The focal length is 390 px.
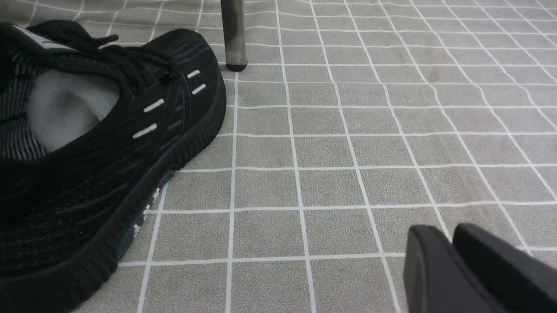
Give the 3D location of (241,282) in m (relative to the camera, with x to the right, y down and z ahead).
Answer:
(-0.022, 0.073, 0.236)

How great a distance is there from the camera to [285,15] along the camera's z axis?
50.6 cm

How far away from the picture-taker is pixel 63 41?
0.724ft

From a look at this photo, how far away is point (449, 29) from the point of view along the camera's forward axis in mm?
496

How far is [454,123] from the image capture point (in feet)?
1.165

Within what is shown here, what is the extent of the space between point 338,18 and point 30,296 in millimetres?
447

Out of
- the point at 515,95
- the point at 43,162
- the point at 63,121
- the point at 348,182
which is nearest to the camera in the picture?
the point at 43,162

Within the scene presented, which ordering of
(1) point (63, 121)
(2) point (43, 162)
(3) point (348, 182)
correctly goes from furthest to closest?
(3) point (348, 182) → (1) point (63, 121) → (2) point (43, 162)

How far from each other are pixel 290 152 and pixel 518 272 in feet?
0.778

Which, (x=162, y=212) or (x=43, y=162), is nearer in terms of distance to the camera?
(x=43, y=162)

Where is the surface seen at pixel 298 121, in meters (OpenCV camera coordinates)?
(0.018, -0.034, 0.350)

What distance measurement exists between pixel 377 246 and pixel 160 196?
6.08 inches

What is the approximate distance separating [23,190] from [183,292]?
0.330 ft

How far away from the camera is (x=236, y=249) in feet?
0.829

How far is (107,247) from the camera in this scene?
0.738ft

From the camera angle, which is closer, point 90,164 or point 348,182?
point 90,164

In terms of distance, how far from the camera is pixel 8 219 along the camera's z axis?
0.628ft

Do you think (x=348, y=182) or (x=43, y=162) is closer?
(x=43, y=162)

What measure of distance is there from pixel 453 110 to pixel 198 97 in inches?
9.29

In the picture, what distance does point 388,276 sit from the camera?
0.242 meters

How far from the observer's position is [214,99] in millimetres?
316

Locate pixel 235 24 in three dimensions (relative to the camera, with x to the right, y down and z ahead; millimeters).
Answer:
(-40, -124, 362)

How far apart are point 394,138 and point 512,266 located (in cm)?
25.3
